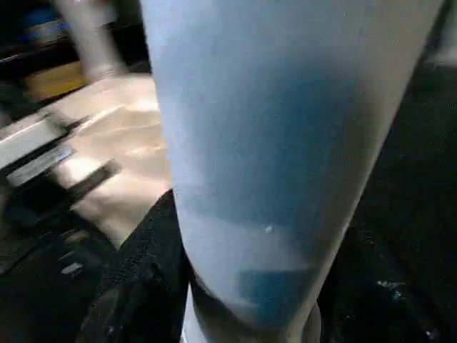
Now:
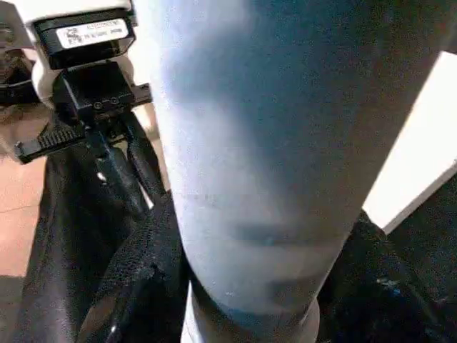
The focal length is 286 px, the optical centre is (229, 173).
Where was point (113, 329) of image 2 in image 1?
on the gripper
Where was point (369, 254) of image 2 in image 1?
on the gripper
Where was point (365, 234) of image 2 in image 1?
on the gripper
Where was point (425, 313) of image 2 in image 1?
on the gripper
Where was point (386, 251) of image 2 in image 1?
on the gripper
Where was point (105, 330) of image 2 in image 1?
on the gripper
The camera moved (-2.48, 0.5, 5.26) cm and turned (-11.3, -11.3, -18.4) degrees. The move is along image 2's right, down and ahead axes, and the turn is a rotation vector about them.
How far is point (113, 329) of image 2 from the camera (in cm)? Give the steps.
Match in image 1: it moves with the camera, so can't triangulate
Depth ≈ 5.2 cm
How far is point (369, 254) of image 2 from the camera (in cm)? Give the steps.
Match in image 1: it moves with the camera, so can't triangulate
Depth ≈ 7.1 cm
